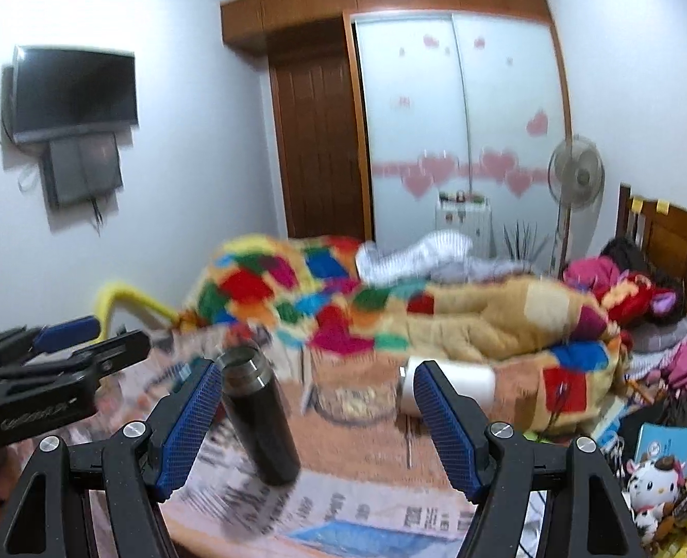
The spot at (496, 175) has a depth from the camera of 1.97 metres.
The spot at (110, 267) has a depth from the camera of 1.25 metres.
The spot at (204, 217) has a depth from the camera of 2.02 metres.
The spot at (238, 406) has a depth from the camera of 0.29 metres.
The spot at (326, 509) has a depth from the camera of 0.32 metres.
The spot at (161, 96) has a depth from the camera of 1.45 metres.
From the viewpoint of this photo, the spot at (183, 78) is 1.60 metres away.
